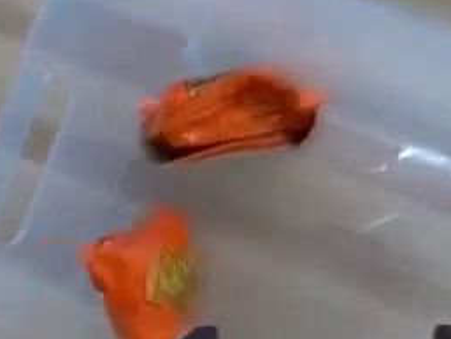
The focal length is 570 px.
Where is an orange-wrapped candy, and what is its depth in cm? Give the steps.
Location: (234, 111)
Opposite edges: (143, 125), (322, 99)
Size in the image = sqrt((322 - 143)**2 + (125 - 99)**2) = 181 px
Actual size ~ 6.5 cm
Distance = focal length * actual size / size in the image = 570 * 6.5 / 181 = 20.5 cm
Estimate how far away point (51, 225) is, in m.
0.233
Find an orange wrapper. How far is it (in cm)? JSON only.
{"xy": [137, 262], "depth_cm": 18.5}
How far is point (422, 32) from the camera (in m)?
0.238
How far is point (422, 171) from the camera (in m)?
0.234
